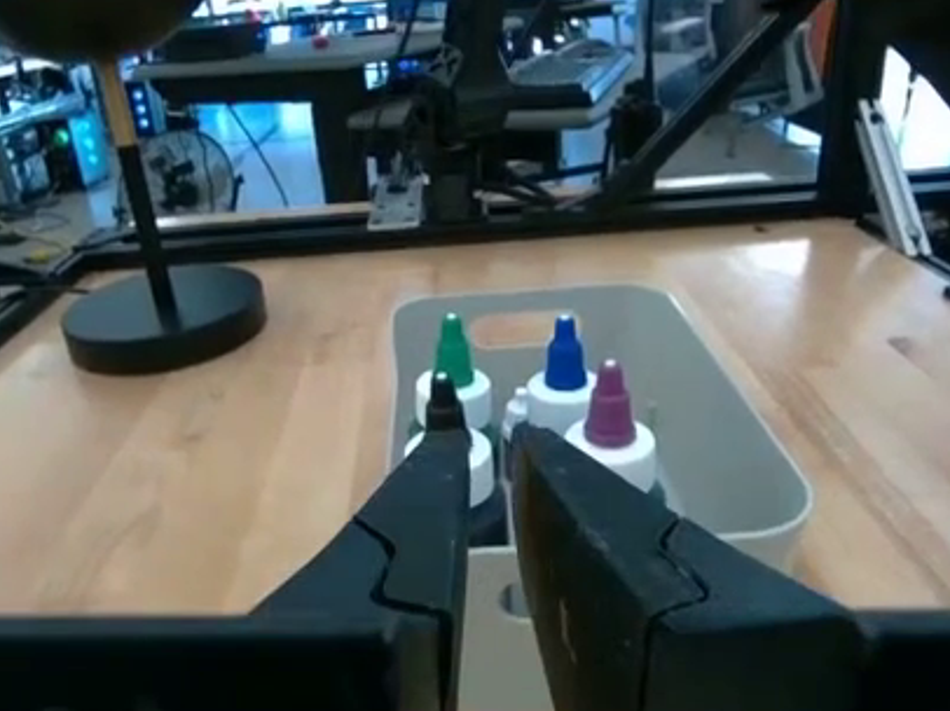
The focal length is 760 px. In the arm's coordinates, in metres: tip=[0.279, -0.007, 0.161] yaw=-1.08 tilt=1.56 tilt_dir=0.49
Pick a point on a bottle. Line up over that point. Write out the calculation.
Bottle: at (562, 384)
Going straight down, the gripper lands: below the image
Offset right in the image ≈ 0.038 m
Offset up in the image ≈ 0.144 m
Image right, in the arm's axes = (cos(yaw), sin(yaw)) = (cos(-1.08), sin(-1.08)) = (0.471, -0.882)
Image up, in the arm's axes = (-sin(yaw), cos(yaw)) = (0.882, 0.471)
Move = offset right × image right + offset up × image up = 0.038 × (0.471, -0.882) + 0.144 × (0.882, 0.471) = (0.145, 0.034) m
Target = tip + move = (0.279, -0.007) + (0.145, 0.034) = (0.424, 0.027) m
Distance to move = √(0.145² + 0.034²) = 0.149 m
Lined up before moving (within 0.02 m)? 0.149 ≥ 0.02, so no
